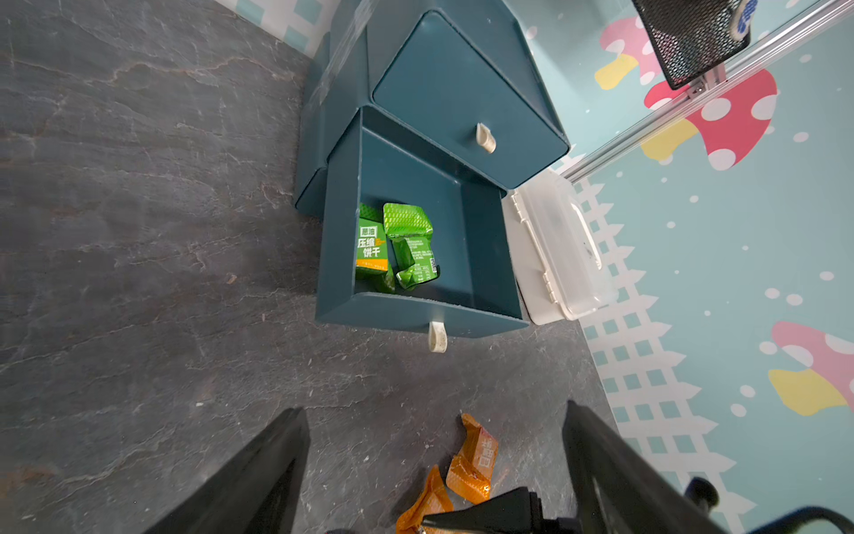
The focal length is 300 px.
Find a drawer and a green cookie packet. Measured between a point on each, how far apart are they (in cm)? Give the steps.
Drawer: pixel (440, 87), depth: about 21.6 cm
Green cookie packet: pixel (407, 225), depth: about 28.2 cm
Difference in the image plane: about 9.1 cm
Depth difference = 28.2 - 21.6 = 6.6 cm
Distance = sqrt(difference in the image plane^2 + depth difference^2) = sqrt(9.1^2 + 6.6^2) = 11.2 cm
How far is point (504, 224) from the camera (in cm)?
33.0
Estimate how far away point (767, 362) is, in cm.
53.8
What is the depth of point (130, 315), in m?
0.201
